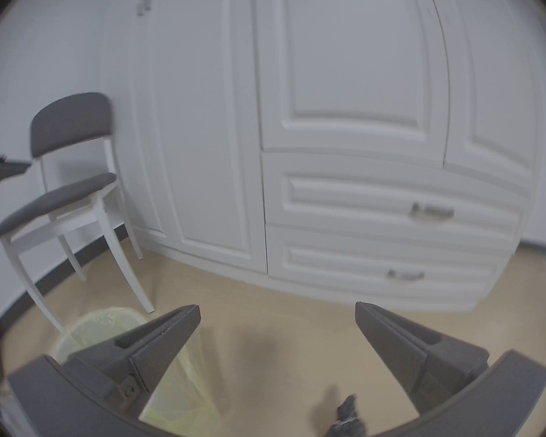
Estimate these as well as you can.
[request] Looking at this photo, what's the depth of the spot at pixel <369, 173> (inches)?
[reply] 12.2 inches
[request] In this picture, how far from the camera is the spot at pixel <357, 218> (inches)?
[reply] 14.0 inches
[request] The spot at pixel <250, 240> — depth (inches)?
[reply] 19.2 inches
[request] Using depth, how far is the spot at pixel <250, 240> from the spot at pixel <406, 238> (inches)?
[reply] 16.1 inches
